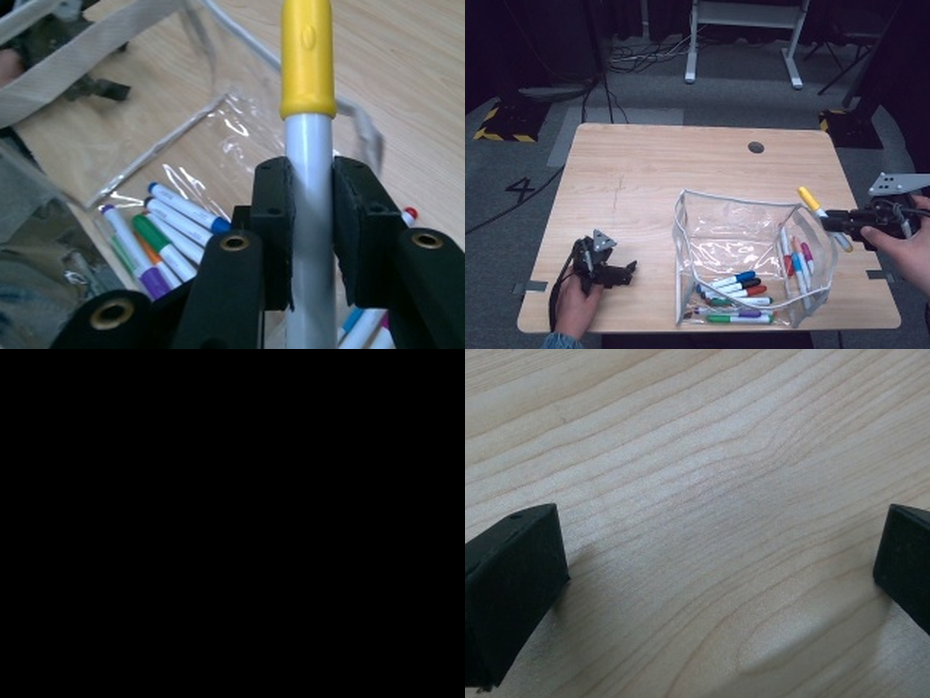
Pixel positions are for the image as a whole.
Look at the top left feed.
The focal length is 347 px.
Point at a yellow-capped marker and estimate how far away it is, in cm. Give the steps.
Pixel: (308, 90)
Endpoints: (282, 44), (331, 44)
Apparent span = 331 - 282 = 49 px
True span ≈ 1.7 cm
Depth = focal length × true span / apparent span = 347 × 1.7 / 49 = 12.0 cm
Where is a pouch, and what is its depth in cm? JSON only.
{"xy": [63, 58], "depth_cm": 26.8}
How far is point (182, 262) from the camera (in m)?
0.323
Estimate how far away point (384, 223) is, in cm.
7.5
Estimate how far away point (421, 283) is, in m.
0.060
